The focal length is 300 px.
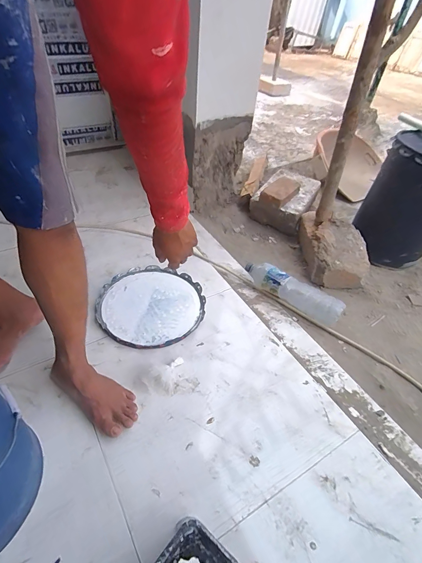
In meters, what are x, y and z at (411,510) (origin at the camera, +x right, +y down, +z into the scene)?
(0.373, 0.429, 0.550)

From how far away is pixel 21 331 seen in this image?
0.681 m

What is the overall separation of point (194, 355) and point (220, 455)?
240 millimetres

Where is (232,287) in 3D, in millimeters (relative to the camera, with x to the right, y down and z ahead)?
(67, 20, 975)

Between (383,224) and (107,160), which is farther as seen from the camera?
(107,160)

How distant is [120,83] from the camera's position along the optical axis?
0.306 metres

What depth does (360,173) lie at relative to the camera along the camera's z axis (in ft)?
5.716

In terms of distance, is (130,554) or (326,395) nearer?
(130,554)

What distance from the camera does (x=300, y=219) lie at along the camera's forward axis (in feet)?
3.776

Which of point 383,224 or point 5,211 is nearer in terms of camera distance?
point 5,211

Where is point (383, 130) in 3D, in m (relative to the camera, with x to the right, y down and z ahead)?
(1.281, -1.119, 2.339)

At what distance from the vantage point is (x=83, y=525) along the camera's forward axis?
0.490 metres

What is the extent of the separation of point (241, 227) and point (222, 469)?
87.2cm

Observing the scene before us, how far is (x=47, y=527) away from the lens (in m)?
0.482

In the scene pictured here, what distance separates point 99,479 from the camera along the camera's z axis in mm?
540

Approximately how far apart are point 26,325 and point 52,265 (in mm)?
266

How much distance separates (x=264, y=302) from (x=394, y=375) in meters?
0.388

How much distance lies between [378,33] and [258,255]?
64.3 centimetres

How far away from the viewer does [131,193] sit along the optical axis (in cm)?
131.9

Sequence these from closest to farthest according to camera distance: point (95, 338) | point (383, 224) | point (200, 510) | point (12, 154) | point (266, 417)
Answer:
1. point (12, 154)
2. point (200, 510)
3. point (266, 417)
4. point (95, 338)
5. point (383, 224)

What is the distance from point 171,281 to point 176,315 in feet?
0.446

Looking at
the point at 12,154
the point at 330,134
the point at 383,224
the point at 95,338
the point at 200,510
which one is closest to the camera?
the point at 12,154

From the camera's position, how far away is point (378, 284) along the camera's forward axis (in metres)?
1.020
